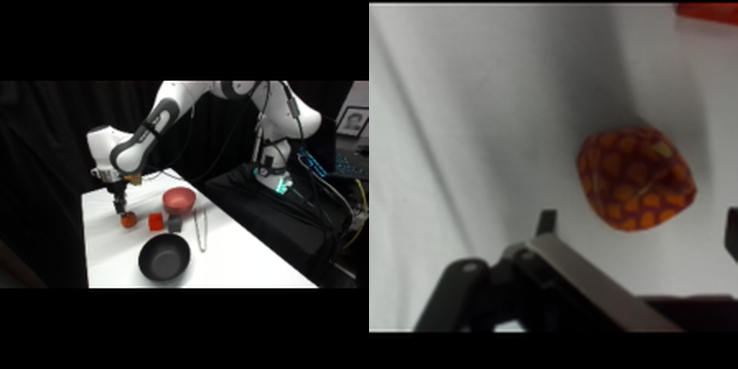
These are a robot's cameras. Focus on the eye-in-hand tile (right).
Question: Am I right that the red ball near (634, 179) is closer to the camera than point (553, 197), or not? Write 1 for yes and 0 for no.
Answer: 1

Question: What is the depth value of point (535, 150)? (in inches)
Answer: about 8.4 in

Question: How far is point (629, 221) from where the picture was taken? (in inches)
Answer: about 7.5 in

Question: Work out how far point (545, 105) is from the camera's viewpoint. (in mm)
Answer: about 203 mm

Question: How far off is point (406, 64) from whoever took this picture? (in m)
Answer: about 0.199 m

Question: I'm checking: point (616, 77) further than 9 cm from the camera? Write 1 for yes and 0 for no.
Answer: 1

